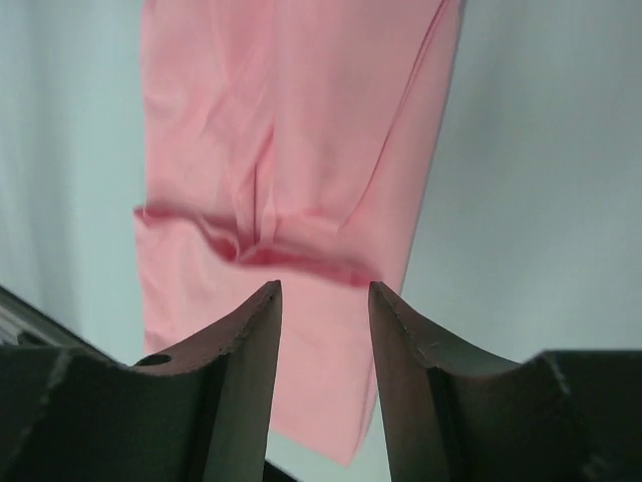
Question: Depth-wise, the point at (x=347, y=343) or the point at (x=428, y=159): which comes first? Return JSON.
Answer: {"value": "point at (x=428, y=159)"}

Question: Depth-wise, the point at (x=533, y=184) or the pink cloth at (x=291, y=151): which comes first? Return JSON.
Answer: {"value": "point at (x=533, y=184)"}

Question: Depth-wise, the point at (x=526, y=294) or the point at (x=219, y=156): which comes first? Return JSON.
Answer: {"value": "point at (x=526, y=294)"}

